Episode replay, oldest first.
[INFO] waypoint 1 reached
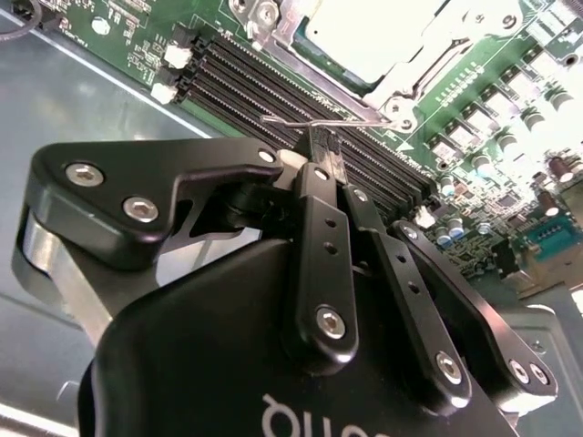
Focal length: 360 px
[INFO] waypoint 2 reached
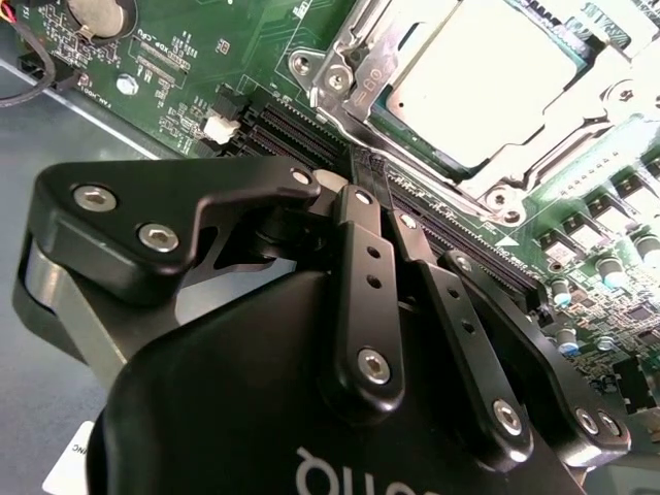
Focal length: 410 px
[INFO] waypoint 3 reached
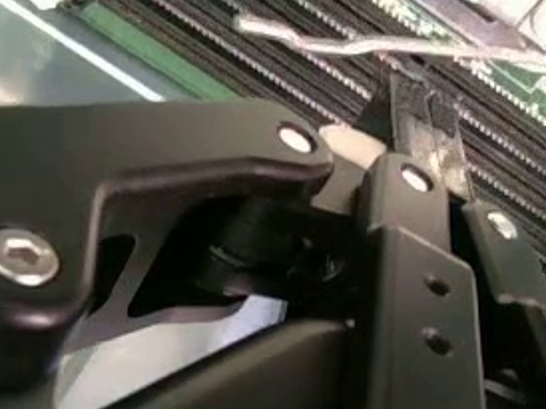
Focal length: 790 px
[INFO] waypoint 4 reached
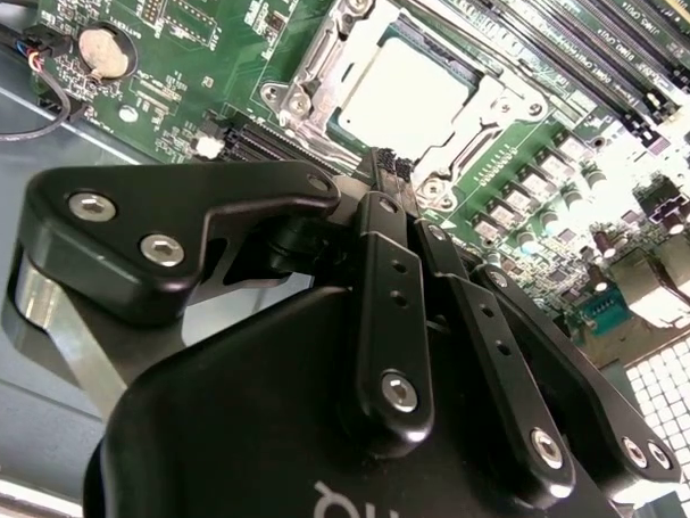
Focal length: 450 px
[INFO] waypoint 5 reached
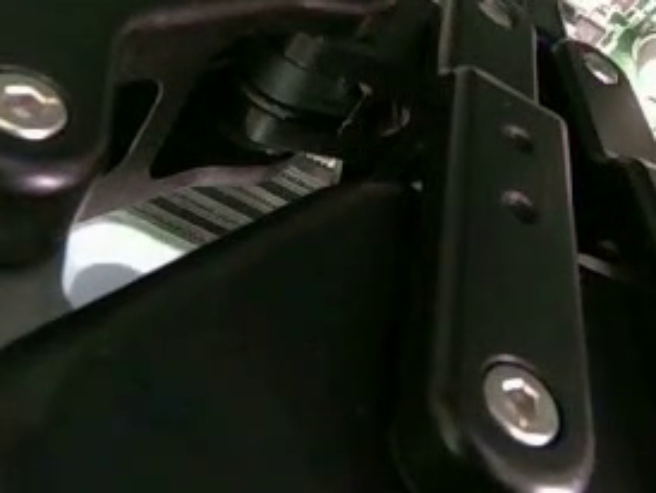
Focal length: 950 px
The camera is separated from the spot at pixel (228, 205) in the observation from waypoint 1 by 11.5 centimetres.
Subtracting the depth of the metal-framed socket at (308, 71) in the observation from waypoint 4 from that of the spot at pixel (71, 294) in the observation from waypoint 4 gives -10.6 centimetres.
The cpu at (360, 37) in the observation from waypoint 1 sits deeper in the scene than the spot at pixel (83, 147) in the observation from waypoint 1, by 7.0 centimetres.
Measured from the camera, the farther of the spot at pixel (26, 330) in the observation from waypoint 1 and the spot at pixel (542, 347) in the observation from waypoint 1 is the spot at pixel (542, 347) in the observation from waypoint 1.
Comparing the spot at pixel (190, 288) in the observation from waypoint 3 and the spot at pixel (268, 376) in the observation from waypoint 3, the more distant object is the spot at pixel (190, 288) in the observation from waypoint 3.
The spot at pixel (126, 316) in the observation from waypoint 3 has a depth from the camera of 10.6 centimetres.
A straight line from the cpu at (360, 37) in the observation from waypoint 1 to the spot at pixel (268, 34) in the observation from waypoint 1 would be 4.0 centimetres long.
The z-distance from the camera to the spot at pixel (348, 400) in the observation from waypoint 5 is 7.3 centimetres.
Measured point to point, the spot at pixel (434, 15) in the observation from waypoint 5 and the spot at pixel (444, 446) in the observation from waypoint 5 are 7.4 centimetres apart.
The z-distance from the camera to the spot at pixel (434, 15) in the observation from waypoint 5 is 12.5 centimetres.
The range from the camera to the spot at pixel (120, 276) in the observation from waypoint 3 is 10.2 centimetres.
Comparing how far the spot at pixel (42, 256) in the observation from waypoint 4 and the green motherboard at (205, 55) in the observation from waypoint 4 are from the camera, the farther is the green motherboard at (205, 55) in the observation from waypoint 4.
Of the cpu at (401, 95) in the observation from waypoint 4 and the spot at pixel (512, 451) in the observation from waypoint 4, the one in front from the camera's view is the spot at pixel (512, 451) in the observation from waypoint 4.
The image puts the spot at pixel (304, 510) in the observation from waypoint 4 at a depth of 5.5 centimetres.
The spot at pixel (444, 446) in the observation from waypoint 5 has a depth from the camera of 6.6 centimetres.
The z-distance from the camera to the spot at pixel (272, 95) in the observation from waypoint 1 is 17.9 centimetres.
